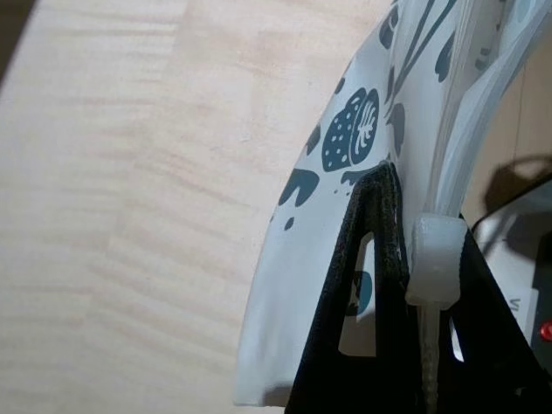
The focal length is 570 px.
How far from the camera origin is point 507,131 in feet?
3.36

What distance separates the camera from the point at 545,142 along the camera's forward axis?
1005 millimetres

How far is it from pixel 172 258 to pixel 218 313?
0.108ft

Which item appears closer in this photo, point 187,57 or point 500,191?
point 187,57

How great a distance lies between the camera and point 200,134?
0.28 metres

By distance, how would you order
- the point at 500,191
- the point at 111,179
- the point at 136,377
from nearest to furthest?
1. the point at 136,377
2. the point at 111,179
3. the point at 500,191

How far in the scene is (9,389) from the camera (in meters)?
0.26

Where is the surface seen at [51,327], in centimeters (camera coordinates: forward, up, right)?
(26.1, -5.3, -9.6)

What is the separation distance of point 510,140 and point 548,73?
0.16 metres

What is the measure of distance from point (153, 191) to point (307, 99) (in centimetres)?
8.4

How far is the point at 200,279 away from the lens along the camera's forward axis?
0.26 m

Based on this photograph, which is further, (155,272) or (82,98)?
(82,98)

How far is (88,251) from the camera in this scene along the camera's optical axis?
0.879 feet

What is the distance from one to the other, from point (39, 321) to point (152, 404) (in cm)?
6.3

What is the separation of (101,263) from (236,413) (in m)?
0.09

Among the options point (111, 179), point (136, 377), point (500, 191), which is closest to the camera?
point (136, 377)

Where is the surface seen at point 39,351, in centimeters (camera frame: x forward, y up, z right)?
(25.8, -6.2, -10.0)

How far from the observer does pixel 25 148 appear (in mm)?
289

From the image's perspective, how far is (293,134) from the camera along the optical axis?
0.27 meters

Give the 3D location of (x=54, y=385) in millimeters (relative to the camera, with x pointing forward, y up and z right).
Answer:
(253, -75, -92)

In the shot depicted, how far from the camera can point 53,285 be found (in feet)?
0.87

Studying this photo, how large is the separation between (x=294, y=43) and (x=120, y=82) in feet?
0.29

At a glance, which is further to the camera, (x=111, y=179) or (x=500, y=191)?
(x=500, y=191)
